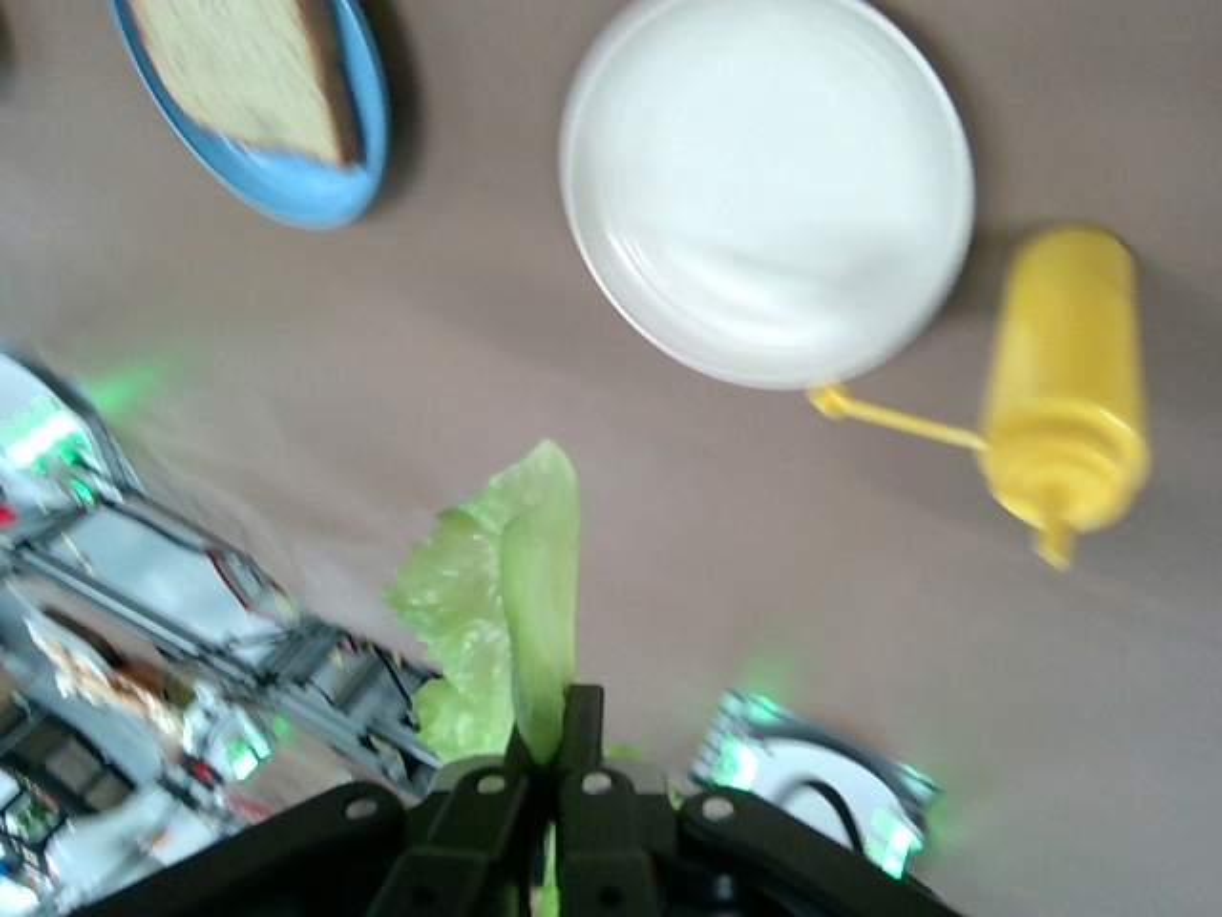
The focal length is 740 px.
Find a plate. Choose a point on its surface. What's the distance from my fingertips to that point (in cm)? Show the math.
Where the fingertips would meet: at (567, 730), depth: about 16.4 cm
Plate: at (770, 199), depth: about 36.9 cm
Forward = object depth - fingertip depth = 36.9 - 16.4 = 20.5 cm
Right of the fingertips: about 8.8 cm
Down from the fingertips: about -19.1 cm
Straight-line distance = sqrt(forward^2 + right^2 + down^2) = sqrt(20.5^2 + 8.8^2 + (-19.1)^2) = 29.4 cm
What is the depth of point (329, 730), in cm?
159.2
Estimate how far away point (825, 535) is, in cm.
50.7
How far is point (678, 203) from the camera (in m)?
0.39
